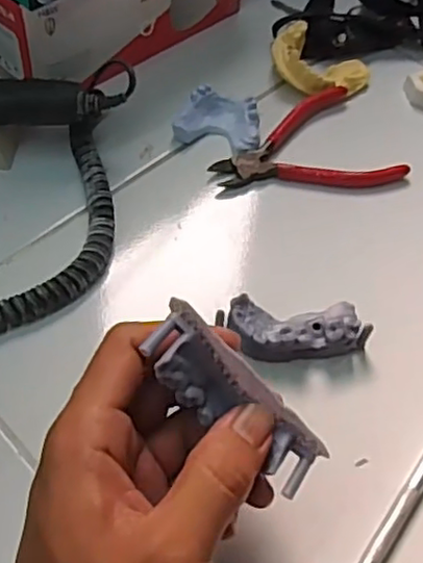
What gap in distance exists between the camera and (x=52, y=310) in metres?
0.363

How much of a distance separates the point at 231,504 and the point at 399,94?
353mm

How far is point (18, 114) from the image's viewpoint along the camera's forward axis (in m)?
0.403

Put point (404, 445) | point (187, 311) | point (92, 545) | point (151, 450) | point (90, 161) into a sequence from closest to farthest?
1. point (92, 545)
2. point (187, 311)
3. point (151, 450)
4. point (404, 445)
5. point (90, 161)

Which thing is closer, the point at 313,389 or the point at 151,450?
the point at 151,450

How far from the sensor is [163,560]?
0.742ft

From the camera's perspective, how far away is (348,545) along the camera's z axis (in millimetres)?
315

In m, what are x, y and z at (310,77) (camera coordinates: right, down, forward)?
(0.070, -0.143, 0.464)

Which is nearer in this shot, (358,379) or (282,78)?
(358,379)

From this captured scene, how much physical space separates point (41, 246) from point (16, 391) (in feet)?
0.301

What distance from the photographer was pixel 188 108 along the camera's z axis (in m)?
0.439

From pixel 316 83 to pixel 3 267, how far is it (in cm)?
24.8

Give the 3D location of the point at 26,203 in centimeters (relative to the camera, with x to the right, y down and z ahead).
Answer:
(-11.5, -4.9, 41.1)

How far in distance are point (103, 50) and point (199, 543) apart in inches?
12.96

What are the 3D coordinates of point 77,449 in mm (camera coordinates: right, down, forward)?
(-49, 61, 251)

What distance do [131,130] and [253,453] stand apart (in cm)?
26.5

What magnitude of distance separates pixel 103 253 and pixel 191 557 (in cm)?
19.2

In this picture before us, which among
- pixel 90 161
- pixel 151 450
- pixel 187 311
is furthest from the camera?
pixel 90 161

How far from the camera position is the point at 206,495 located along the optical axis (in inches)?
9.41

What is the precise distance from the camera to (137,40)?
0.458 meters

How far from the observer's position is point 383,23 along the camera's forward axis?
20.05 inches

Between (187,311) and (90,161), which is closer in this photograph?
(187,311)

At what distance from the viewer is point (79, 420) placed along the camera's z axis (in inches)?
10.14
